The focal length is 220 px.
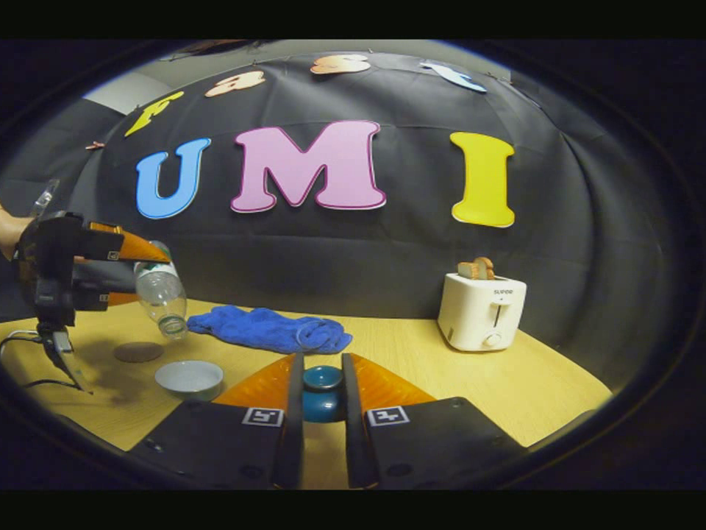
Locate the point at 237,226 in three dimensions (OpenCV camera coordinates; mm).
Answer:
(-282, -116, 496)

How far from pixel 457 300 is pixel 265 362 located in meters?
0.366

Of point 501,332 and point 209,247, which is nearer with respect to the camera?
point 501,332

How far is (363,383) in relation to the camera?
0.320ft

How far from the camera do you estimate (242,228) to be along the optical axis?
49.7 centimetres

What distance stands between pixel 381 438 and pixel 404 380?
55mm

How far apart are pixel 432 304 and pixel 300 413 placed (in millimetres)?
524

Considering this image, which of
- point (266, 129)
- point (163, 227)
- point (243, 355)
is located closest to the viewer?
point (243, 355)

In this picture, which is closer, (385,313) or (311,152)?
(311,152)

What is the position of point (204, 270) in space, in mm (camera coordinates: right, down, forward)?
(-422, 10, 533)

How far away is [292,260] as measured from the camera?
1.703 ft

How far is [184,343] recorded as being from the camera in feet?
0.947

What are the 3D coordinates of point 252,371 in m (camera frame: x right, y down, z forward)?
(-0.135, 0.167, 0.252)

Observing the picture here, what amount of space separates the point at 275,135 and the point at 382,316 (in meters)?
0.591

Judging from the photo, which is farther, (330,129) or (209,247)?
(209,247)

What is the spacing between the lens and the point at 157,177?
1.451 ft

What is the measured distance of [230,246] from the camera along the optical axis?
0.511m

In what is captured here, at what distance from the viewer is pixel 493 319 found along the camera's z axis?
12.48 inches

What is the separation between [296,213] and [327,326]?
0.289 metres

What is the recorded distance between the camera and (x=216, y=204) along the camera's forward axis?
0.477m

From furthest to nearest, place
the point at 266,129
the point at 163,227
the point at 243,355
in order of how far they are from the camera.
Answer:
1. the point at 163,227
2. the point at 266,129
3. the point at 243,355

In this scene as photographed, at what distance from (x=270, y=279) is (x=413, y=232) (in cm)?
37.2

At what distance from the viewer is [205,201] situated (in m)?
0.475
